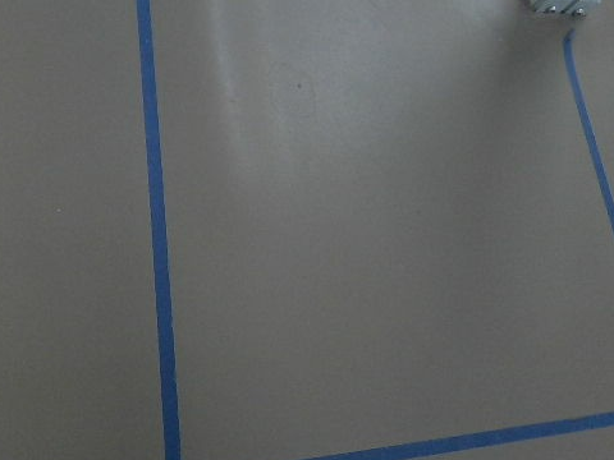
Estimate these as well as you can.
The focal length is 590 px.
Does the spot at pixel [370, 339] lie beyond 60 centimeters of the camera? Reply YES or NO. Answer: NO
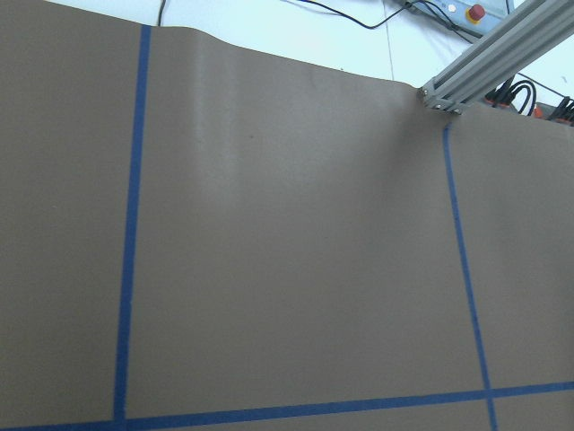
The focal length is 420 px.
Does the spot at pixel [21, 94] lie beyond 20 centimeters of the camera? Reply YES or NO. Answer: YES
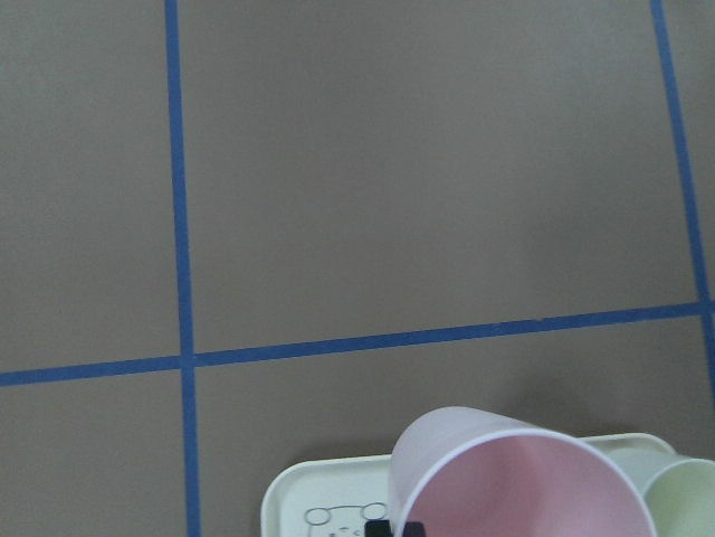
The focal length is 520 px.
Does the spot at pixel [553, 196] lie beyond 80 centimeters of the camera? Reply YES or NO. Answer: NO
